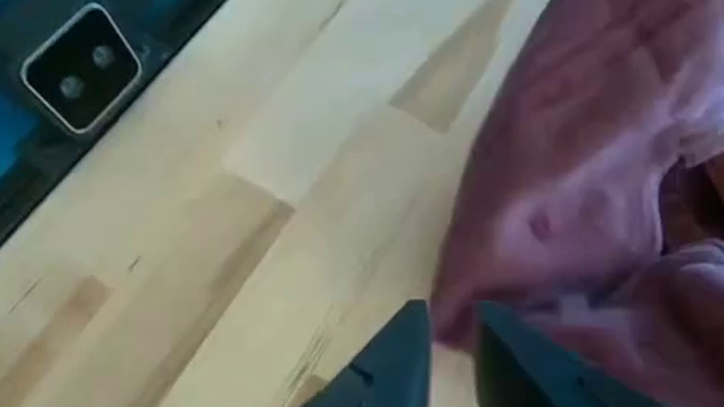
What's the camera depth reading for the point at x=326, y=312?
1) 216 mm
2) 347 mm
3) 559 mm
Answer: 1
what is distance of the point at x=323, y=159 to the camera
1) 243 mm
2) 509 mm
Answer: 1
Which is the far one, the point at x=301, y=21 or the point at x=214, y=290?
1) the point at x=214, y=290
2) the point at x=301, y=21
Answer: 2
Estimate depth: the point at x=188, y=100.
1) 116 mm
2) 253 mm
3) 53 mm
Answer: 2
